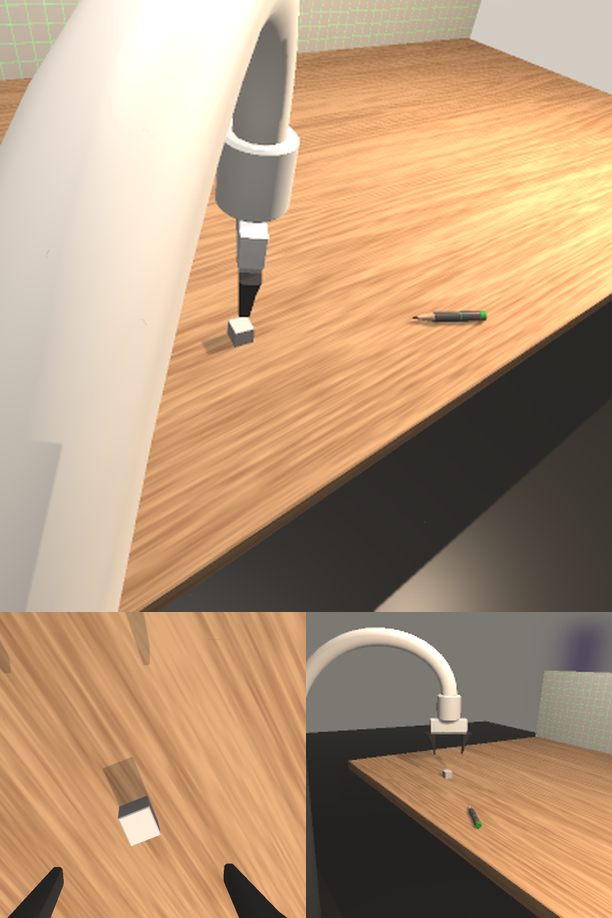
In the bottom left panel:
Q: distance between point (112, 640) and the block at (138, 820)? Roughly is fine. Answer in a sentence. Measured in 3D, the distance from point (112, 640) to the block at (138, 820) is 0.12 meters.
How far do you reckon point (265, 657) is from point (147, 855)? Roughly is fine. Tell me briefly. The distance of point (265, 657) from point (147, 855) is about 0.17 meters.
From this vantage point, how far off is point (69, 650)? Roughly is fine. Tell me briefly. The camera's distance to point (69, 650) comes out to 0.18 meters.
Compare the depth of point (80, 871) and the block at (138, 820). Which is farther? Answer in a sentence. Comparing point (80, 871) with the block at (138, 820), the object at greater depth is point (80, 871).
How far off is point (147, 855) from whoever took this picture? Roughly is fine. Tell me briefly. The image puts point (147, 855) at a depth of 0.22 meters.
